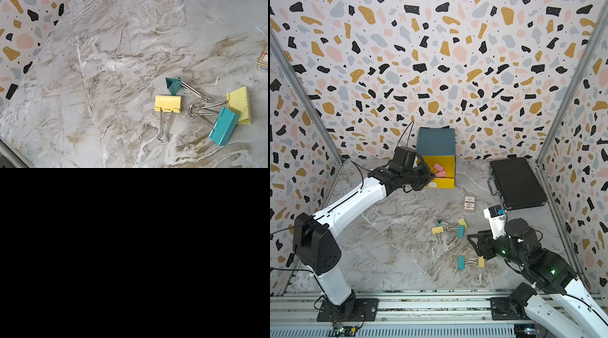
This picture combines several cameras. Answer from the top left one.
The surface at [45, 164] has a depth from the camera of 0.466m.
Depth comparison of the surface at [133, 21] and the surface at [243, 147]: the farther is the surface at [133, 21].
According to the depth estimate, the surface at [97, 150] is 0.415m from the camera.
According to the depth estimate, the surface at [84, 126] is 0.466m from the camera.
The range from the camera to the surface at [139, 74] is 0.460m.
